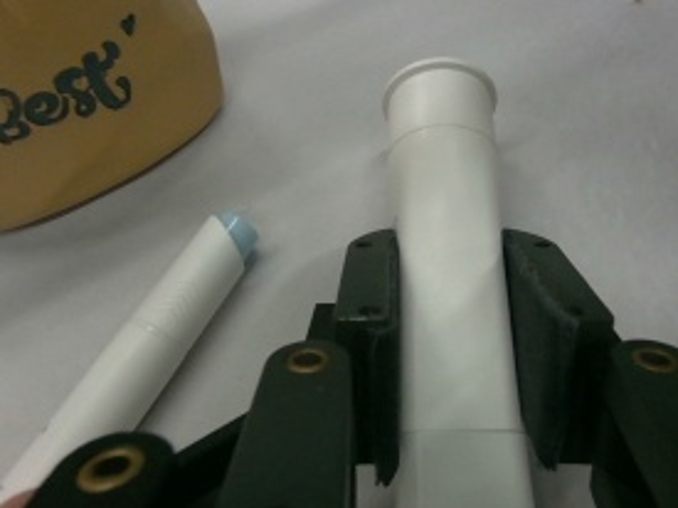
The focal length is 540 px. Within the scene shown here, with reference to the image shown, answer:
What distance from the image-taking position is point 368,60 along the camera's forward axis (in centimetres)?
15.4

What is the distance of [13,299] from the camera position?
0.409 feet

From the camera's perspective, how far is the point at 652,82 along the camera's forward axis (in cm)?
14.0

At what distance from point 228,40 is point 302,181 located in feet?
0.197

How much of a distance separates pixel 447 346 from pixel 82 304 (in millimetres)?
84

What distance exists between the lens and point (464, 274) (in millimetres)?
82

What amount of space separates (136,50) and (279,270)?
5.3 centimetres

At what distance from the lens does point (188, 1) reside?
0.122 meters

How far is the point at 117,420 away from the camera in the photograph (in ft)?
0.329

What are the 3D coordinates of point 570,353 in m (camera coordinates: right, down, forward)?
(0.031, 0.013, 0.068)

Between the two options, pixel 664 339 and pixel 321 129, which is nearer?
pixel 664 339

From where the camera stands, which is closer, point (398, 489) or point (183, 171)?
point (398, 489)

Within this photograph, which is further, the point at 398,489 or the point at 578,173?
the point at 578,173

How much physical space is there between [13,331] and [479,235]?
99 millimetres

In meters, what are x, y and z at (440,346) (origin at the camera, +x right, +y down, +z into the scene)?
(0.015, 0.014, 0.078)

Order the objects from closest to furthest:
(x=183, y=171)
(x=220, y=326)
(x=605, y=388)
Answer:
(x=605, y=388) → (x=220, y=326) → (x=183, y=171)

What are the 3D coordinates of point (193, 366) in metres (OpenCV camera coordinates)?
(-0.029, 0.022, 0.112)

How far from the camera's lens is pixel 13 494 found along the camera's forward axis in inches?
3.10

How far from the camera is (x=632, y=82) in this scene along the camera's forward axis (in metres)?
0.140

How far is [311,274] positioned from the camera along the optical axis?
120mm

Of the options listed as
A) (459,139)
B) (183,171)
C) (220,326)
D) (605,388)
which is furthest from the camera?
(183,171)

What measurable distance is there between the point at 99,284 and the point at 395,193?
71 millimetres

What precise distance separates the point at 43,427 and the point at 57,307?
0.026 metres
